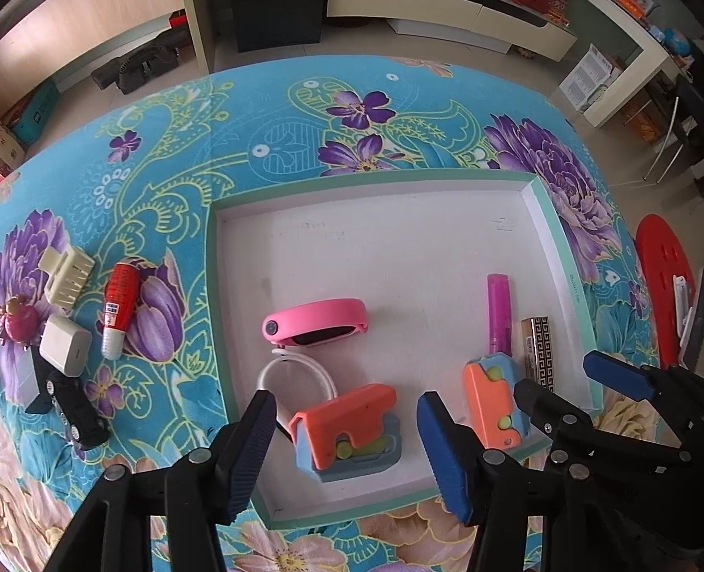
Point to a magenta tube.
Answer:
[499, 310]

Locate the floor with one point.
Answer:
(82, 107)

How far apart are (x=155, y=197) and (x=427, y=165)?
24.5cm

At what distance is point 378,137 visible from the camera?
262 mm

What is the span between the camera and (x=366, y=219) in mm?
236

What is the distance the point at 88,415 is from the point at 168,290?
0.125m

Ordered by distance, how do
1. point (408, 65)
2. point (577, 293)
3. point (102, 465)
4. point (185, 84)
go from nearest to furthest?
point (102, 465), point (577, 293), point (185, 84), point (408, 65)

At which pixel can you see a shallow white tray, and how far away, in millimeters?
(388, 243), 233 millimeters

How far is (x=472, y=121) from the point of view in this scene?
283mm

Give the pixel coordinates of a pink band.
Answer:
[316,323]

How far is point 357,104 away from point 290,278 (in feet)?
0.627

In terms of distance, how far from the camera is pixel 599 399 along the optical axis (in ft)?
0.629

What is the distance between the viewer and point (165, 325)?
7.85 inches

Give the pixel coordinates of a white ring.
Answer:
(299, 373)

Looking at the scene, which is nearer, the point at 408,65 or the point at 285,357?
the point at 285,357

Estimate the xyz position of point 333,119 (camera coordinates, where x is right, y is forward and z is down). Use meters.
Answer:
(-0.016, 0.260, -0.159)

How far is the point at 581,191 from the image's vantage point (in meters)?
0.285

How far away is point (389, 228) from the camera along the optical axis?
0.775 feet

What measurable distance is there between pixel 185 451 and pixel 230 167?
0.230m

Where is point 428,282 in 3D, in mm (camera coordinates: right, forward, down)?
(58, 227, -3)

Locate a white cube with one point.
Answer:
[65, 344]

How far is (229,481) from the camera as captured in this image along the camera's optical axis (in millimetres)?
66

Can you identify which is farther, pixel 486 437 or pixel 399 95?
pixel 399 95
